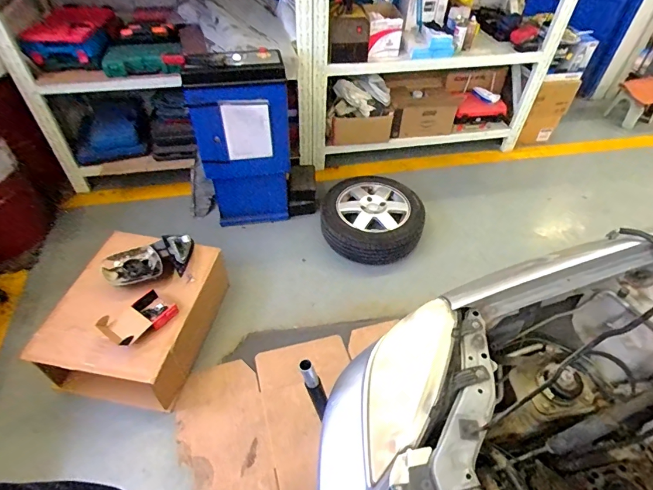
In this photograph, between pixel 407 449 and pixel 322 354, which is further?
pixel 322 354

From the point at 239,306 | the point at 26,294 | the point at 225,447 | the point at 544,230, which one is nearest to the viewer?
the point at 225,447

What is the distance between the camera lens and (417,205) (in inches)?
85.73

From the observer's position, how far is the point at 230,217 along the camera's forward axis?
2.342 meters

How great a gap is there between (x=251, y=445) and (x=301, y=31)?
80.11 inches

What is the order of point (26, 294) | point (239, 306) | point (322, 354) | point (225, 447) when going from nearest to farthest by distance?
point (225, 447) → point (322, 354) → point (239, 306) → point (26, 294)

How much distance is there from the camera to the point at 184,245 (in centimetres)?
170.3

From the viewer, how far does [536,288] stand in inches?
37.25

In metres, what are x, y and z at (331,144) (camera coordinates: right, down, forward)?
(0.034, -0.646, 2.557)

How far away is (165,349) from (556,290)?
1.271 metres

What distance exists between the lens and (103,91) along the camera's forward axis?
188.9cm

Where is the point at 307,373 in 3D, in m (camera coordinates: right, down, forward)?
(-0.049, 0.329, 1.009)

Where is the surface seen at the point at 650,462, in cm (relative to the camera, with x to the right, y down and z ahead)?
(76.8, 51.5, 94.1)

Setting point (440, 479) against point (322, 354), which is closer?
point (440, 479)

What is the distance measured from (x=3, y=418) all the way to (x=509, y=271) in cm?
197.3

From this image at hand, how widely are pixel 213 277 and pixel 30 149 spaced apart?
0.887 meters

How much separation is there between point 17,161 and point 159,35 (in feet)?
3.932

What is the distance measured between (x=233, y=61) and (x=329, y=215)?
3.005 feet

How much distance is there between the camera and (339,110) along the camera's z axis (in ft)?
8.212

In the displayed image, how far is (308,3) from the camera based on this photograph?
2.104 meters

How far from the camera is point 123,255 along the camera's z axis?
1.644 metres

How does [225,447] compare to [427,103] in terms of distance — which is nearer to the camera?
[225,447]

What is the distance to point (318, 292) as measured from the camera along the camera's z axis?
6.754ft
